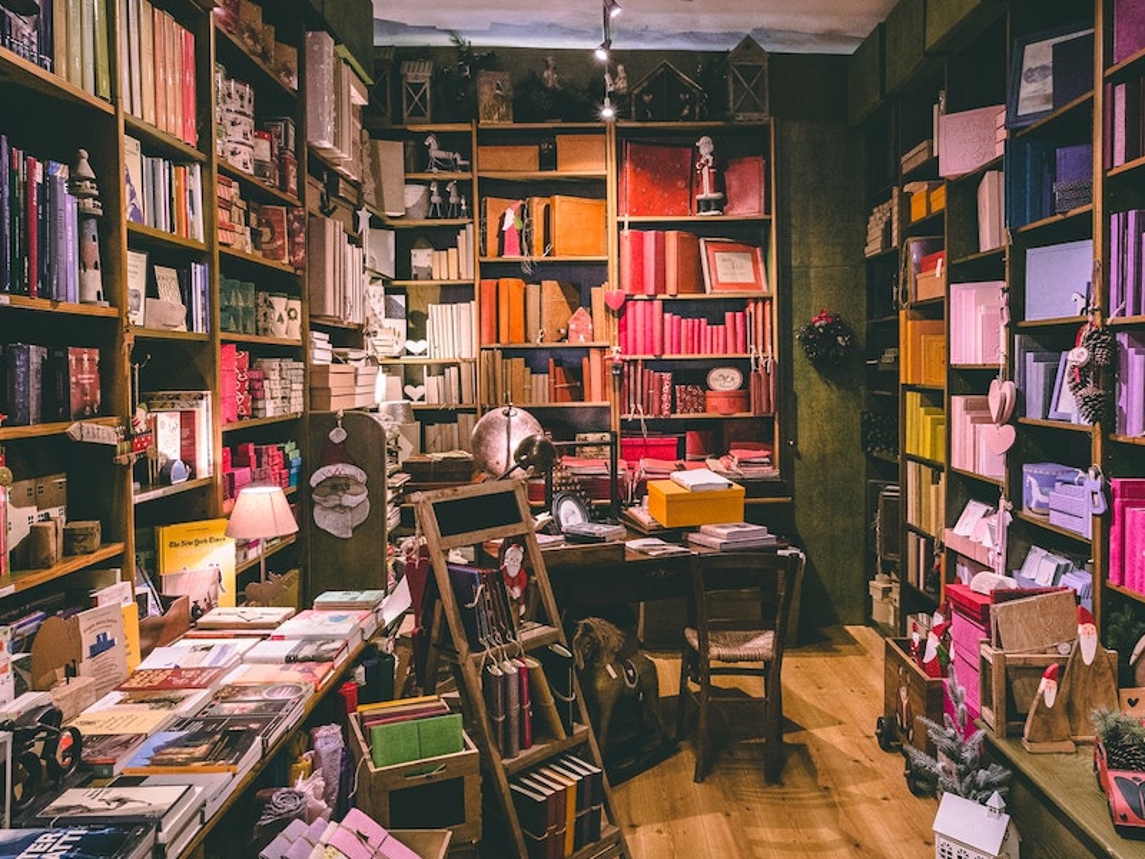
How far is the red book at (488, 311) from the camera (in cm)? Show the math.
Edges: (488, 279), (488, 344)
True span: about 38.1 cm
Apparent span = 344 - 279 = 65 px
Focal length: about 950 px
Depth = focal length * true span / apparent span = 950 * 38.1 / 65 = 556.8 cm
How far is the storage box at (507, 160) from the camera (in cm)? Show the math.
Edges: (475, 159), (539, 158)
True span: about 37.1 cm
Apparent span = sqrt((539 - 475)^2 + (159 - 158)^2) = 64 px
Depth = focal length * true span / apparent span = 950 * 37.1 / 64 = 550.7 cm
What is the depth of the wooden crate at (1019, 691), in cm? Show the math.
Edges: (1001, 650), (1001, 737)
True span: about 27.4 cm
Apparent span = 737 - 650 = 87 px
Depth = focal length * true span / apparent span = 950 * 27.4 / 87 = 299.2 cm
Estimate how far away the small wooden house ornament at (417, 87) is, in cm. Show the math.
Edges: (417, 59), (417, 123)
True span: about 36.5 cm
Apparent span = 123 - 59 = 64 px
Depth = focal length * true span / apparent span = 950 * 36.5 / 64 = 541.8 cm
